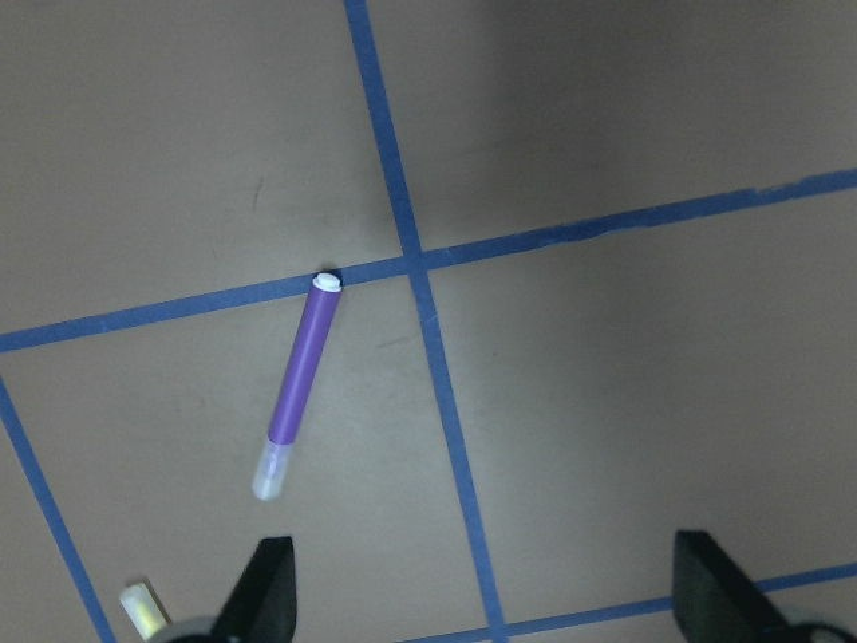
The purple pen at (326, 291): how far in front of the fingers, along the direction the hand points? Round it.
approximately 16 centimetres
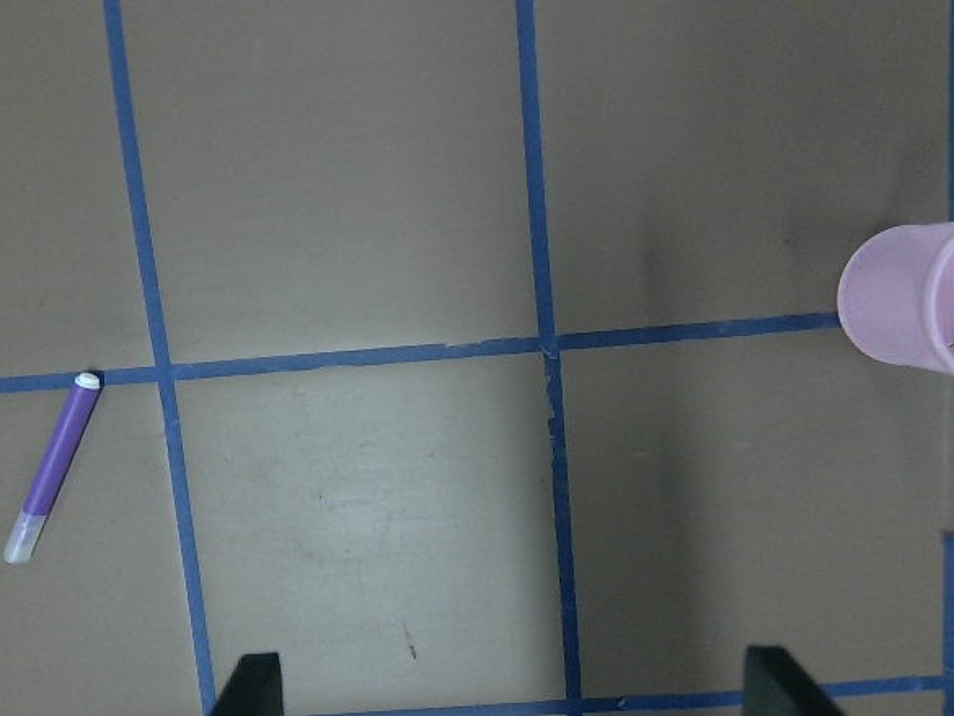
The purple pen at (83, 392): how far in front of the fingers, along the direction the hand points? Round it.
approximately 31 centimetres
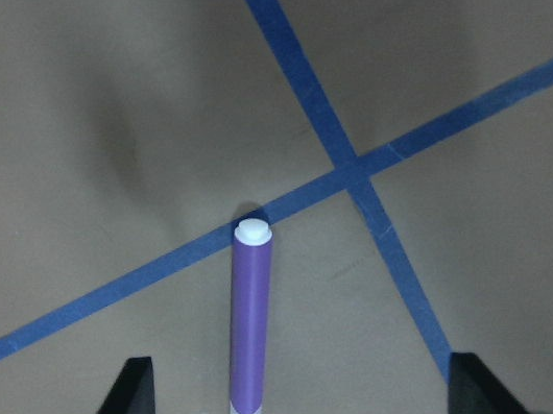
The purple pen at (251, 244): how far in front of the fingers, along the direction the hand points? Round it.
approximately 3 centimetres
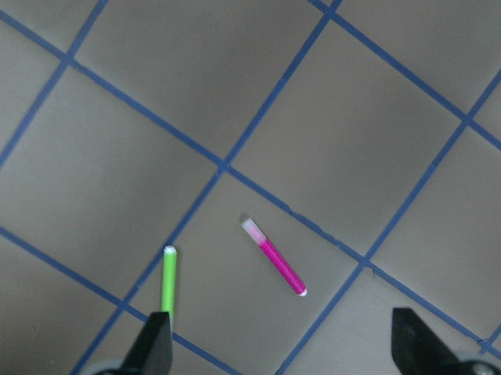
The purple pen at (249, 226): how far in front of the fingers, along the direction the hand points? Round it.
approximately 32 centimetres
